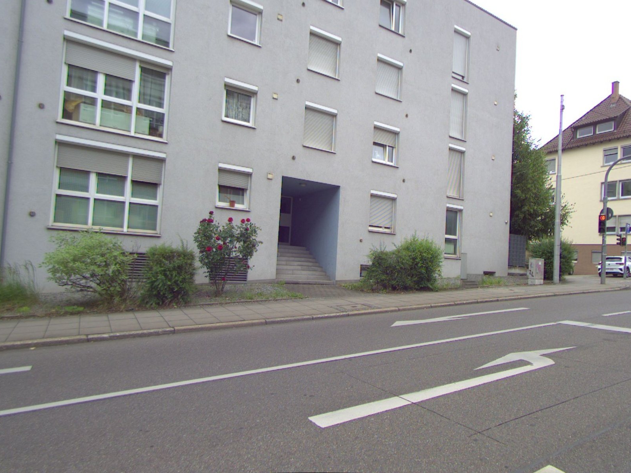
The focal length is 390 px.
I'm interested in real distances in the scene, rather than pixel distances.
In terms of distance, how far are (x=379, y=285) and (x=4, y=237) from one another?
415 inches

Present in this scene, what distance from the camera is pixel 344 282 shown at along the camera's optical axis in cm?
1441

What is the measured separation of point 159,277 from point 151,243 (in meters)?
0.90

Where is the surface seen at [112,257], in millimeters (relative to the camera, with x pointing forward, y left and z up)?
(8905, 4631, -466)

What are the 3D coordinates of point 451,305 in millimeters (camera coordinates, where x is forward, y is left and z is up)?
(10498, -3692, -1799)

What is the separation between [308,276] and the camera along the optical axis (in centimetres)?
1464

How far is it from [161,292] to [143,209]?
3477 mm

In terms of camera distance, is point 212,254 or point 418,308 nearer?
point 418,308

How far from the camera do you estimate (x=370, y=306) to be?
9.86 meters

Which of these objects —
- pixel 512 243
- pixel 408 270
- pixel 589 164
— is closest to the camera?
pixel 408 270

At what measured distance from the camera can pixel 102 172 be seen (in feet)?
37.0

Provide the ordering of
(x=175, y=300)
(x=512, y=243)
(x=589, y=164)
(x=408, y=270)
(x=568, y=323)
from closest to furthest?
(x=568, y=323) → (x=175, y=300) → (x=408, y=270) → (x=512, y=243) → (x=589, y=164)

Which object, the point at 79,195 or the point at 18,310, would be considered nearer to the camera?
the point at 18,310

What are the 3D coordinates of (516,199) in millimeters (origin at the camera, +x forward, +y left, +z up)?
(21100, -10970, 1933)

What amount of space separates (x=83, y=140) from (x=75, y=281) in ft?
13.1

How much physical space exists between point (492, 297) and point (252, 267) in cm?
785

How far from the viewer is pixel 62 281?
343 inches

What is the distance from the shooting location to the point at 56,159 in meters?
10.5

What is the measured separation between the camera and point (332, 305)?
9.73 meters

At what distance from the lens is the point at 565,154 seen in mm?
36822

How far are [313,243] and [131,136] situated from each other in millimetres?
7903

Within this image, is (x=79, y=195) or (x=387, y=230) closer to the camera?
(x=79, y=195)

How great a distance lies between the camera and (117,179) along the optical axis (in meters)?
11.4
